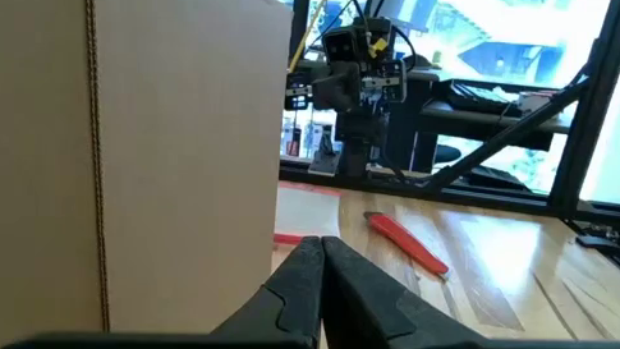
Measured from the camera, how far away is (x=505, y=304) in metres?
0.450

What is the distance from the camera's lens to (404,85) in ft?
1.883

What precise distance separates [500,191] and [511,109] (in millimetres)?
507

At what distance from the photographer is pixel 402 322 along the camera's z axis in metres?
0.063

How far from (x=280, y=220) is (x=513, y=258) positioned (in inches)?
12.62

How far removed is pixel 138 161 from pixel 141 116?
1.6 centimetres

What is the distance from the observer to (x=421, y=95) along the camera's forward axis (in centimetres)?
118.0

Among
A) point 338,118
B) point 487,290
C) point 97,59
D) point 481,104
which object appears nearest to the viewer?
point 97,59

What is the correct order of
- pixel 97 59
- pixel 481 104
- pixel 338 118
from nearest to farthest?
pixel 97 59, pixel 338 118, pixel 481 104

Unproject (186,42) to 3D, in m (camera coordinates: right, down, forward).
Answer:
(-0.049, -0.052, 0.160)

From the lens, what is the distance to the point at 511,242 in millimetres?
620

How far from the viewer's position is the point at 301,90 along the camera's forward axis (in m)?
0.615

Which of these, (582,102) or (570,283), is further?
(582,102)

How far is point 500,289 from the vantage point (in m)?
0.483

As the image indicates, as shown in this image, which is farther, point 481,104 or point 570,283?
point 481,104

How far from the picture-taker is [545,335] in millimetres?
411

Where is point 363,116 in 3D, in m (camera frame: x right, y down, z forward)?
(0.090, -0.099, 0.721)

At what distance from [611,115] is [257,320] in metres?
0.887

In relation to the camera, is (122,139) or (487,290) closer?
(122,139)

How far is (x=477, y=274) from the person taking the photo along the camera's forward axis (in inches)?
20.17

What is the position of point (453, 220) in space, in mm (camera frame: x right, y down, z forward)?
(231, 75, 687)

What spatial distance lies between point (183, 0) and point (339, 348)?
0.442ft

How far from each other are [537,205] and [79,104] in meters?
0.816
